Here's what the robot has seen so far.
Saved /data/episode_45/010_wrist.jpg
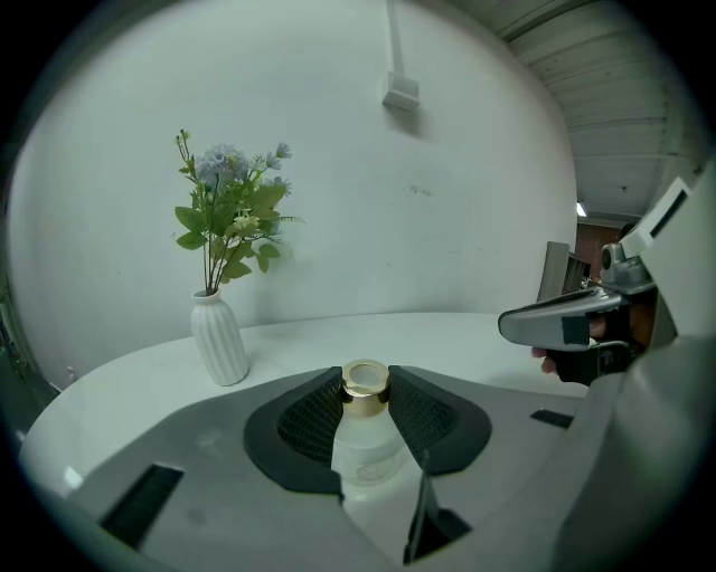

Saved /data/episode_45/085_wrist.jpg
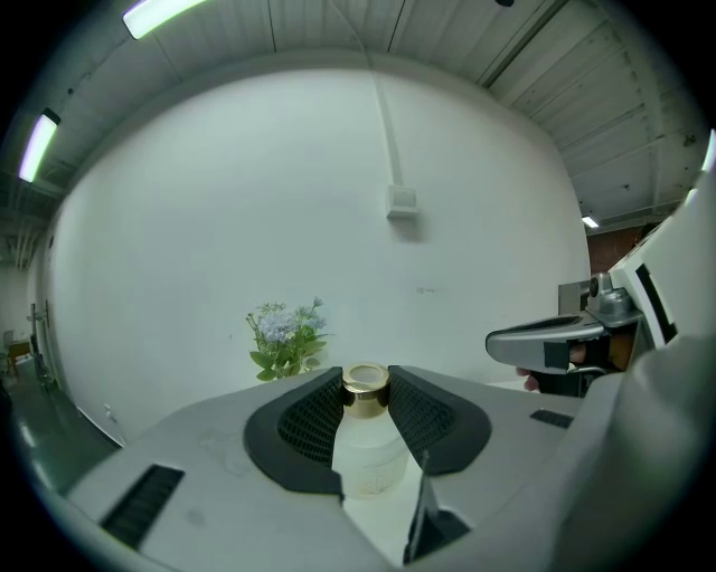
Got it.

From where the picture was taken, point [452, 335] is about 19.2 in away.
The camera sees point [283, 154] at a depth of 16.7 in.
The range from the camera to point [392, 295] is 18.2 in.
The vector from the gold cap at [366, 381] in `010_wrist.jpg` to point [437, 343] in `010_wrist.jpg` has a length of 9.8 in.
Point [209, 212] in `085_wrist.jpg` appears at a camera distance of 15.3 in.
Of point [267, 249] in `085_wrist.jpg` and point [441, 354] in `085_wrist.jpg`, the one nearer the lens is point [267, 249] in `085_wrist.jpg`.
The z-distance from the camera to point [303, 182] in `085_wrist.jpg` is 17.0 in.
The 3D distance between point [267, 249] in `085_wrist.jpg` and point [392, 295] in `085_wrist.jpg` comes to 14.2 in.
